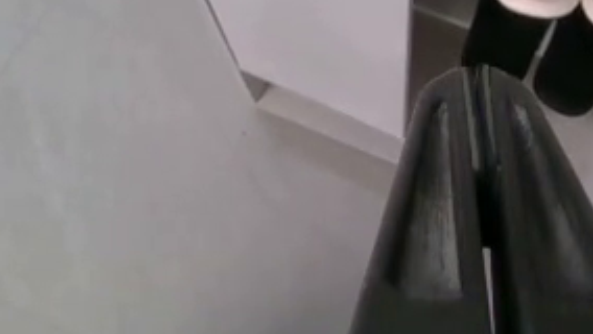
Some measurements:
| range to the point at (x=224, y=67) (centimetres) | 109.1 |
| range to the point at (x=74, y=17) (centimetres) | 116.7 |
| range to the point at (x=1, y=97) (centimetres) | 115.0 |
| range to the point at (x=69, y=176) (centimetres) | 108.7 |
| range to the point at (x=117, y=149) (centimetres) | 108.6 |
